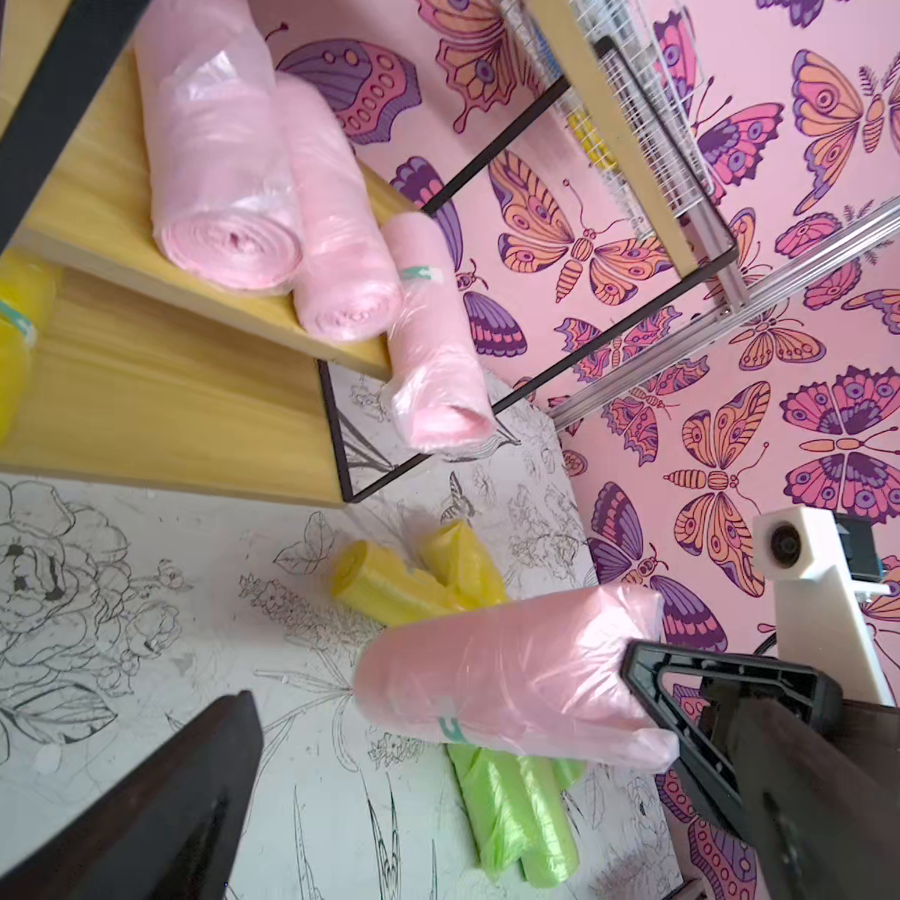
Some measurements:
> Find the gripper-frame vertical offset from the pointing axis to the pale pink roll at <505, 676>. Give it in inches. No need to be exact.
4in down.
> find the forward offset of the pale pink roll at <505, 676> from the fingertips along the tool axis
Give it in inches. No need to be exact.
About 3in.
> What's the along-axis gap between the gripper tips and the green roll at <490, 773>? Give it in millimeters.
About 192mm.
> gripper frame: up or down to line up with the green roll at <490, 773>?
Down.
